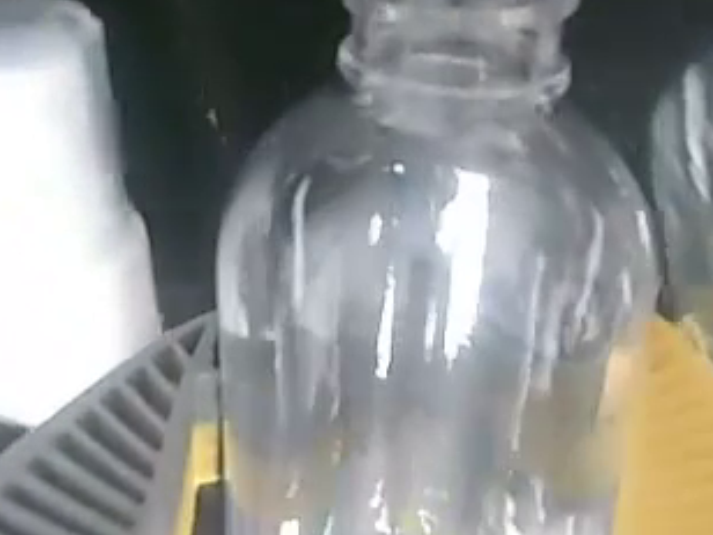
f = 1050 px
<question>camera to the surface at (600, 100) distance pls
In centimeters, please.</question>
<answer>13.4 cm</answer>
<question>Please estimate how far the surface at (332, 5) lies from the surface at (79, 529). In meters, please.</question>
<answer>0.066 m</answer>
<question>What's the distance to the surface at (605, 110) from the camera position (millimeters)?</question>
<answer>135 mm</answer>
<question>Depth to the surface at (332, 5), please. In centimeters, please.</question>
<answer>12.6 cm</answer>
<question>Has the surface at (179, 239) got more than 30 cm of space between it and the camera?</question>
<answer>no</answer>
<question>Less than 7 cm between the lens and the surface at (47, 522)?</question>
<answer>no</answer>
